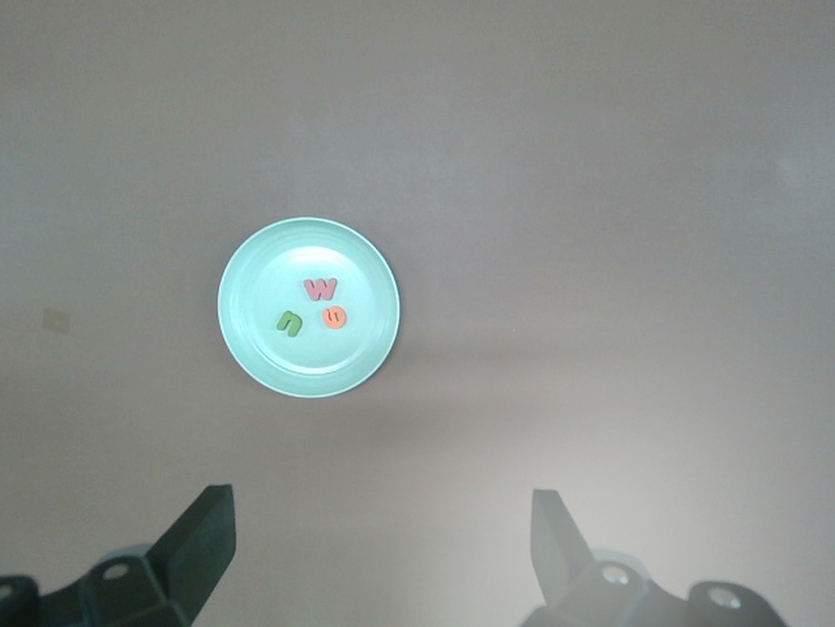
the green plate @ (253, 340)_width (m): 0.20
